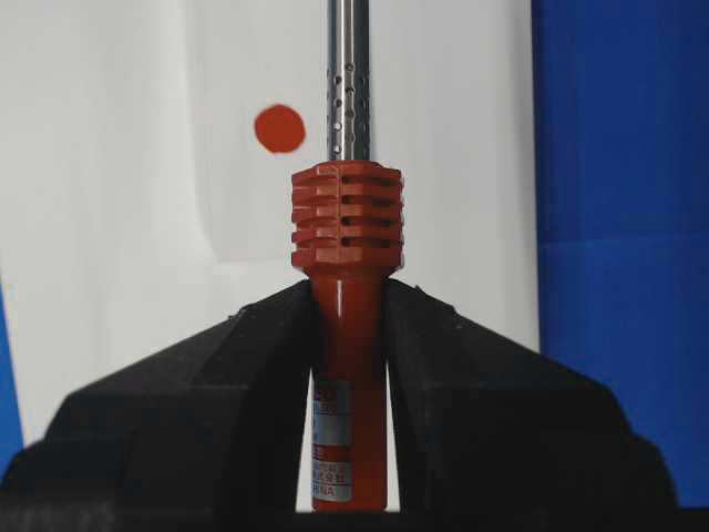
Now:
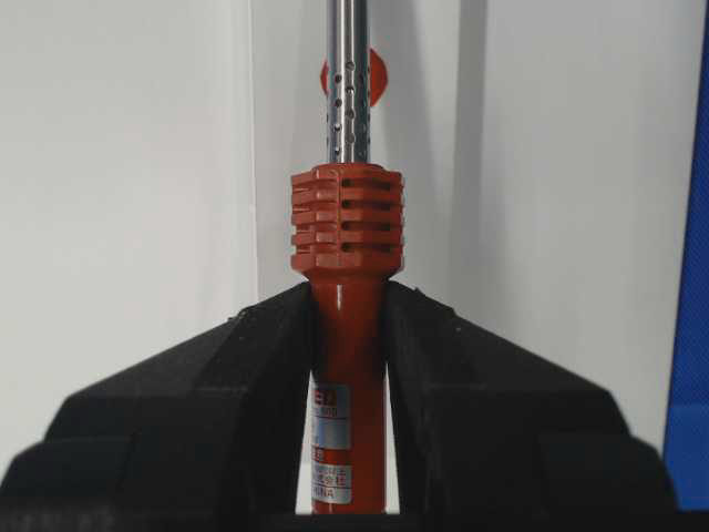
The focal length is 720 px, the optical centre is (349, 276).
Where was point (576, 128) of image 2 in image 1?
[443, 16]
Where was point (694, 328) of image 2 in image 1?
[549, 173]
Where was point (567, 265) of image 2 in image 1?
[446, 122]
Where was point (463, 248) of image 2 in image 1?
hidden
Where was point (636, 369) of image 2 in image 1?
[507, 206]
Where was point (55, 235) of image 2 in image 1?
[56, 97]
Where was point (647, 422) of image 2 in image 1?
[520, 250]
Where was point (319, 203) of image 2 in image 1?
moved
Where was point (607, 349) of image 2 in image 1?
[483, 189]
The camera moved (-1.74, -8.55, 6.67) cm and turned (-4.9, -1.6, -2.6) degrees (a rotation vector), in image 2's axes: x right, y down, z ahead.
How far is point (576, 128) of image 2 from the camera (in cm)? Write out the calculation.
Same point in image 1: (443, 16)
Lens distortion: small
With the camera's turn undone = (443, 16) rotated by (4.9, 1.6, 2.6) degrees = (481, -52)
Shift in y = -52 - 128 = -180 px
Pixels from centre = -52 - 276 = -328 px
Depth = (focal length * move down - pixels from centre * move ahead) / shift = (720 * (-8.55) - (-328) * 6.67) / (-180) = (-6156 - (-2187.76)) / (-180) = -3968.24 / (-180) = 22.0 cm
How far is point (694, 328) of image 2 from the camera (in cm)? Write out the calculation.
Same point in image 1: (549, 173)
Lens distortion: small
With the camera's turn undone = (549, 173) rotated by (4.9, 1.6, 2.6) degrees = (580, 118)
Shift in y = 118 - 328 = -210 px
Pixels from centre = 118 - 276 = -158 px
Depth = (focal length * move down - pixels from centre * move ahead) / shift = (720 * (-8.55) - (-158) * 6.67) / (-210) = (-6156 - (-1053.86)) / (-210) = -5102.14 / (-210) = 24.3 cm
